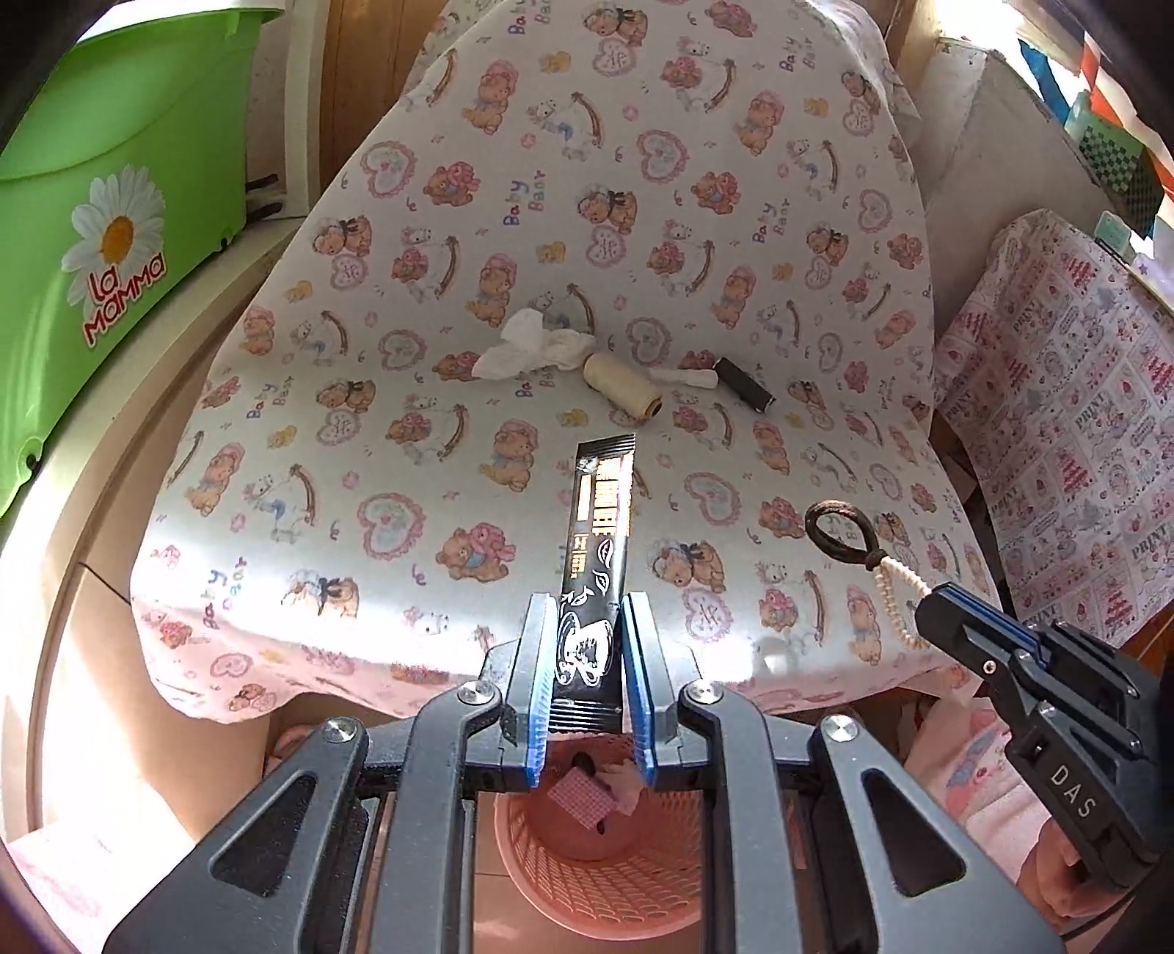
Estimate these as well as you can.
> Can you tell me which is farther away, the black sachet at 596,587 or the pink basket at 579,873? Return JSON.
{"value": "pink basket"}
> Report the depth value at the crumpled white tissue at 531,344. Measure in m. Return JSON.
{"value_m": 0.257}
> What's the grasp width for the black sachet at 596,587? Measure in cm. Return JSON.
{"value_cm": 1.8}
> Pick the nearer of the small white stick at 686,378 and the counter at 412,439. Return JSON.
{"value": "counter"}
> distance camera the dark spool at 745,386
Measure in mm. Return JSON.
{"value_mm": 303}
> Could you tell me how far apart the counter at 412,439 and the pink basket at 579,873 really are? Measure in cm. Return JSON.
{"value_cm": 49.7}
